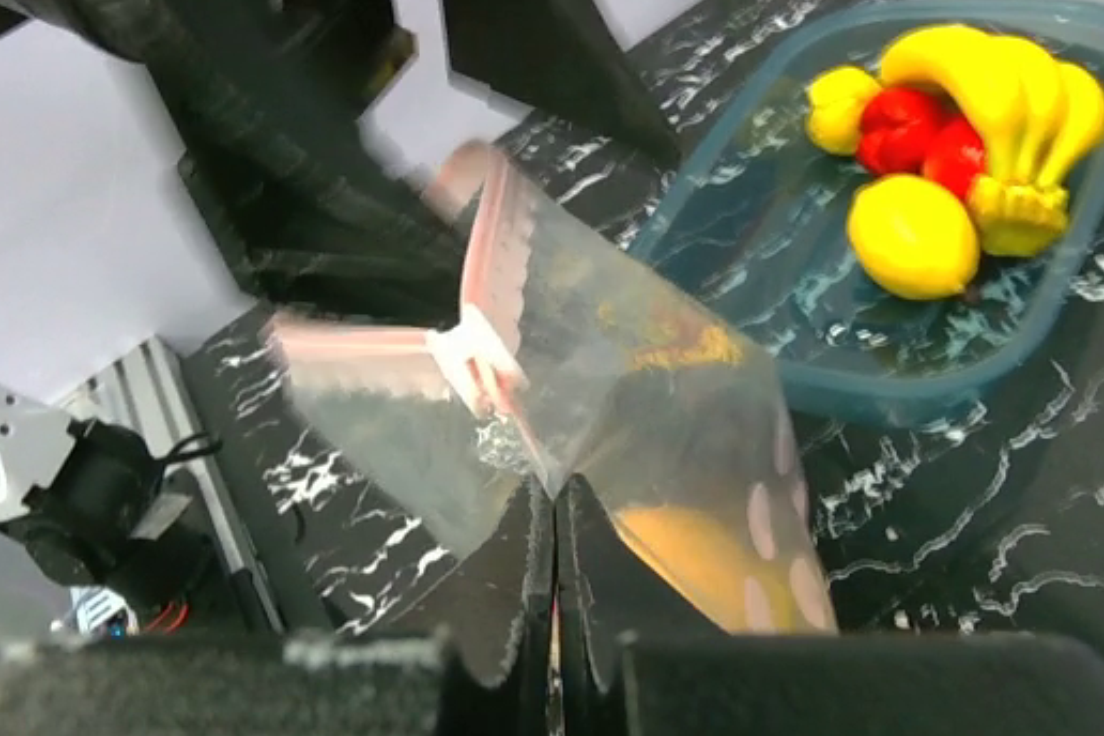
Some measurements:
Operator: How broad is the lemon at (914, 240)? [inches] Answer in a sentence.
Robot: Measured across, the lemon at (914, 240) comes to 2.8 inches.
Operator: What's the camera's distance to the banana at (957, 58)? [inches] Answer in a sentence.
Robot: The banana at (957, 58) appears at a camera distance of 20.2 inches.
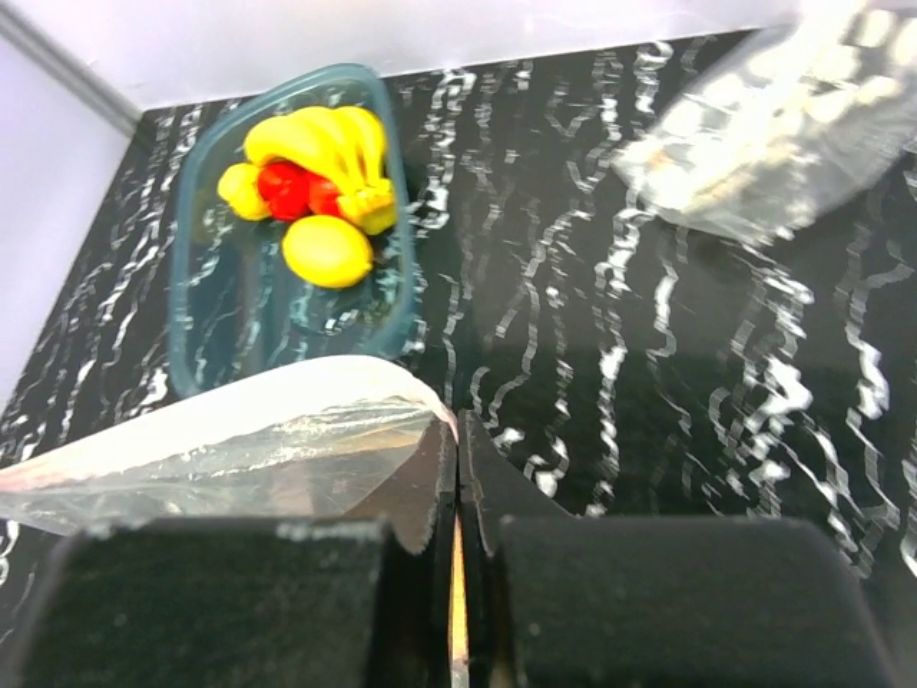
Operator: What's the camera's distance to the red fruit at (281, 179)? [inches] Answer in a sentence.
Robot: The red fruit at (281, 179) appears at a camera distance of 22.5 inches.
